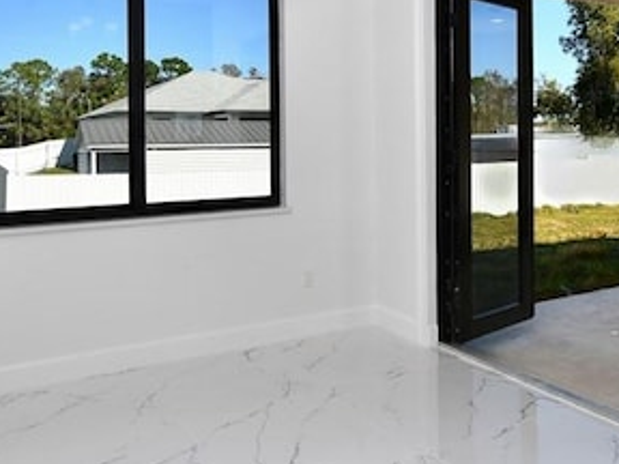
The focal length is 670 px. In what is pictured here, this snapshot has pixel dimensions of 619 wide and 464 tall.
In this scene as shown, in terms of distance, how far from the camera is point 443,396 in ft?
10.4

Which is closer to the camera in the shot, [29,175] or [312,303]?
[29,175]

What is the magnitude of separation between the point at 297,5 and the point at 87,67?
4.07ft

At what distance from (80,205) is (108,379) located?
34.7 inches

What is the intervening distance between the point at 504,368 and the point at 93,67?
8.62 feet

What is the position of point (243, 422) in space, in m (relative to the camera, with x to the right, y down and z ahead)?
(-0.26, 0.77, 2.91)

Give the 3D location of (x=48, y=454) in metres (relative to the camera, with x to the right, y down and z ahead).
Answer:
(-0.97, 0.81, 2.67)

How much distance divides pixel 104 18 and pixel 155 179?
2.95 feet

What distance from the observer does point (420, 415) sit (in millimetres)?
2952

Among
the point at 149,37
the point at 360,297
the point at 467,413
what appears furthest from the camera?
the point at 360,297

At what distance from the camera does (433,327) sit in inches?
153

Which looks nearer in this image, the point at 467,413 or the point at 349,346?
the point at 467,413

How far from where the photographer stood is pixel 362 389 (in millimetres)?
3239

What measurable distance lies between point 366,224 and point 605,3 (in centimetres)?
248

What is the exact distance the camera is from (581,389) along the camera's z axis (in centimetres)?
320

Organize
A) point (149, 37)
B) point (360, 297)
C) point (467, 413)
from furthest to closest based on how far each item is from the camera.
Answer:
point (360, 297) → point (149, 37) → point (467, 413)

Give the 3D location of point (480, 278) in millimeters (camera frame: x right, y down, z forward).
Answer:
(1000, 256, 3931)

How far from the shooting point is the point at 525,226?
4083 mm

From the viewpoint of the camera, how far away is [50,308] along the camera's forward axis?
3.40m

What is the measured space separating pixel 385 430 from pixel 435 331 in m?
1.19

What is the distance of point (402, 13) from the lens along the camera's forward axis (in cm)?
378

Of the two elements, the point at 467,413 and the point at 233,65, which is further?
the point at 233,65

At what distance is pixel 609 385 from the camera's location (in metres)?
3.25
